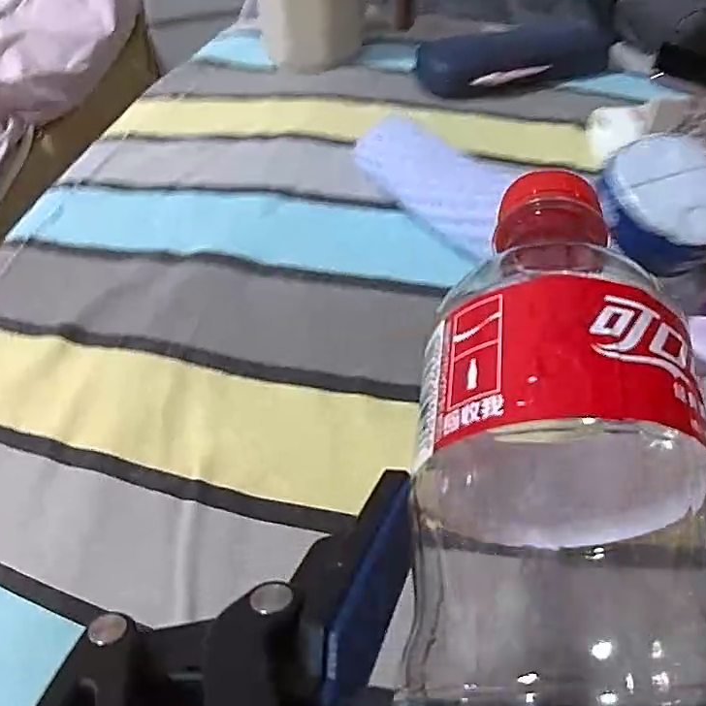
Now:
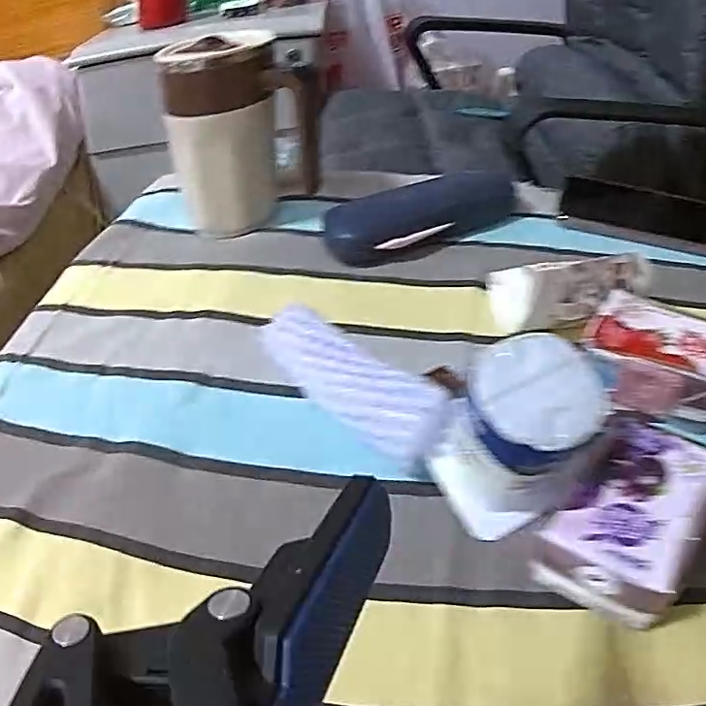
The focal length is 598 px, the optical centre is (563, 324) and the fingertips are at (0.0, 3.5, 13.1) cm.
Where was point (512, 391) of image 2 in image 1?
[651, 183]
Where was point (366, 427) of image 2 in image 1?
[474, 231]
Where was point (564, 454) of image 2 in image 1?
[701, 252]
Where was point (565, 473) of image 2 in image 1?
[695, 280]
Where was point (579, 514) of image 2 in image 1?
out of view
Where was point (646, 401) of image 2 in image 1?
out of view
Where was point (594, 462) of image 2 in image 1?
out of view
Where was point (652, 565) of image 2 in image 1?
out of view
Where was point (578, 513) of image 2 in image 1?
out of view
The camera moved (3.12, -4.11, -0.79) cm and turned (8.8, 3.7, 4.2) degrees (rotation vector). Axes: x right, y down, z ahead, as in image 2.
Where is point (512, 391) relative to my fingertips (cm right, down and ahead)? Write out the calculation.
Same point in image 1: (651, 183)
Lens distortion: small
Corrected for the turn = (651, 183) rotated by (-8.8, -3.7, -4.2) degrees = (603, 273)
Shift in y = 273 - 391 = -118 px
Pixels from centre = 273 - 324 = -51 px
Depth = (focal length · move down - pixels from centre · move ahead) / shift = (598 · (-4.11) - (-51) · (-0.79)) / (-118) = (-2457.78 - 40.29) / (-118) = -2498.07 / (-118) = 21.2 cm
Right of the camera = (x - centre x) · depth / focal length = (512 - 563) · 21.2 / 598 = -1.8 cm
Down from the camera = (y - centre y) · depth / focal length = (391 - 324) · 21.2 / 598 = 2.4 cm
Offset = (right, down, depth) - fingertips = (-1.8, 2.4, 21.2) - (0.0, 3.5, 13.1) = (-1.8, -1.1, 8.1) cm
If I closed now, would that point be between the fingertips? no
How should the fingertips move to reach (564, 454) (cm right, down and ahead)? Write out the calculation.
Same point in image 1: (701, 252)
Lens distortion: small
Corrected for the turn = (701, 252) rotated by (-8.8, -3.7, -4.2) degrees = (658, 336)
Shift in y = 336 - 454 = -118 px
Pixels from centre = 336 - 324 = 12 px
Depth = (focal length · move down - pixels from centre · move ahead) / shift = (598 · (-4.11) - 12 · (-0.79)) / (-118) = (-2457.78 - (-9.48)) / (-118) = -2448.3 / (-118) = 20.7 cm
Right of the camera = (x - centre x) · depth / focal length = (564 - 563) · 20.7 / 598 = 0.0 cm
Down from the camera = (y - centre y) · depth / focal length = (454 - 324) · 20.7 / 598 = 4.5 cm
Offset = (right, down, depth) - fingertips = (0.0, 4.5, 20.7) - (0.0, 3.5, 13.1) = (0.0, 1.0, 7.6) cm
If I closed now, would that point be between the fingertips? no
